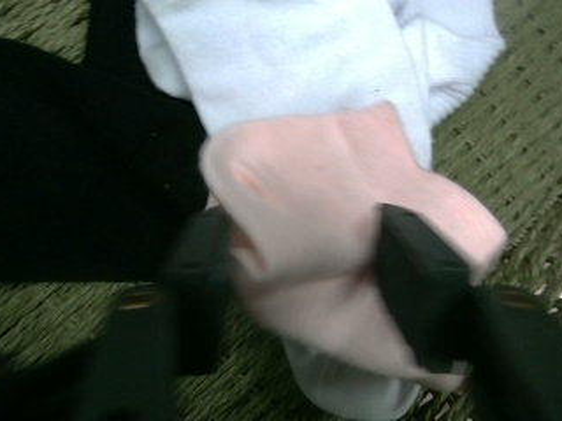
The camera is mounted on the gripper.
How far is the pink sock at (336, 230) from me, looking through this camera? around 97 mm
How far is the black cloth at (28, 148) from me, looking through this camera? around 121 mm
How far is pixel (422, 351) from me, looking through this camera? around 75 mm
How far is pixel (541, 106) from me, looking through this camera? around 198 mm
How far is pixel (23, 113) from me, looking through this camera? around 119 mm
